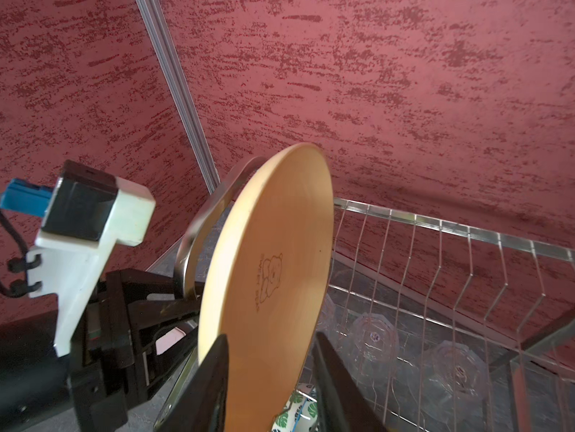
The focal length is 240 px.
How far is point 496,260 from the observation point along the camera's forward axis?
416 millimetres

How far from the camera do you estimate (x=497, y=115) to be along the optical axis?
11.67 inches

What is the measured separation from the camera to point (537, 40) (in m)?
0.245

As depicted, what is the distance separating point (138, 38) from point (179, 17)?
4.16 inches

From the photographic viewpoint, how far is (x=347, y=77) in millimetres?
358

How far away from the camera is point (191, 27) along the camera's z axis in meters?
0.463

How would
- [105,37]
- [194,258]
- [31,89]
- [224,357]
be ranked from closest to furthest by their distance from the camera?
[224,357] → [194,258] → [31,89] → [105,37]

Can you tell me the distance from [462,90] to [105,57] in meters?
0.608

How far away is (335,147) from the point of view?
17.63 inches

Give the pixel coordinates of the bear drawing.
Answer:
[274,261]

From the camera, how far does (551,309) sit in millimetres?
420

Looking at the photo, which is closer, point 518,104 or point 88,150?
point 518,104

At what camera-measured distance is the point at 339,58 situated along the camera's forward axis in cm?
34.8

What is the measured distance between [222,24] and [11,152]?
427mm

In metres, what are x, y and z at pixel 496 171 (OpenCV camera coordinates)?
(0.265, -0.054, 0.333)

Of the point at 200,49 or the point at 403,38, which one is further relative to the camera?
the point at 200,49

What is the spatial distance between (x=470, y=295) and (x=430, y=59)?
412 millimetres

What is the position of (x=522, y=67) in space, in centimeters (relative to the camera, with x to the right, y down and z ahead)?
(23.4, -13.9, 26.1)
